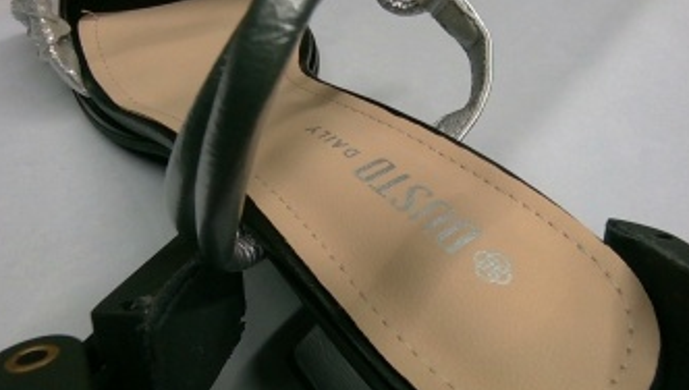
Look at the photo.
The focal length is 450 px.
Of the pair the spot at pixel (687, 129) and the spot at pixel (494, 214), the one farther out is the spot at pixel (687, 129).
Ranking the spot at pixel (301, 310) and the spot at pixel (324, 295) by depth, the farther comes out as the spot at pixel (301, 310).
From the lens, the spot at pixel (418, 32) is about 22 centimeters away.
